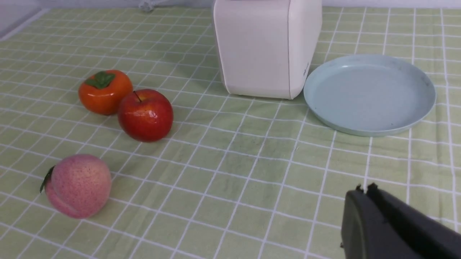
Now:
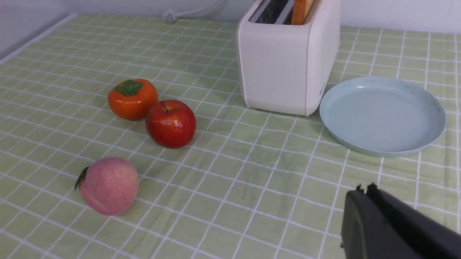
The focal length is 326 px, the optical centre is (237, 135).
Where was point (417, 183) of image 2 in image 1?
[408, 162]
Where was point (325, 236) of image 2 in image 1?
[314, 225]
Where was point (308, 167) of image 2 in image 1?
[293, 153]
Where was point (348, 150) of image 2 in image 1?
[334, 132]
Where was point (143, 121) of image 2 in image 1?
[117, 114]
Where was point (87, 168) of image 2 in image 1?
[53, 167]
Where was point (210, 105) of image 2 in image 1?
[189, 94]
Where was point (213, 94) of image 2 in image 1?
[192, 83]
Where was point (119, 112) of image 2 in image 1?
[91, 106]
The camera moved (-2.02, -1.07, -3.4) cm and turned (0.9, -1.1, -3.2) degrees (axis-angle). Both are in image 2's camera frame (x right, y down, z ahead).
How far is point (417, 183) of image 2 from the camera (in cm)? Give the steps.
Match in image 1: (408, 162)
Lens distortion: small
Without the rotation = (408, 162) rotated by (-0.9, 1.1, 3.2) degrees = (414, 177)
Shift in y = 177 - 183 = -6 px, too small to triangulate
Depth ≈ 44.9 cm
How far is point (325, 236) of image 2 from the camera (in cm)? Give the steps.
Match in image 1: (314, 225)
Lens distortion: small
Without the rotation = (314, 225) rotated by (-0.9, 1.1, 3.2) degrees = (316, 235)
Shift in x = 316 - 325 = -9 px, too small to triangulate
Depth ≈ 41.1 cm
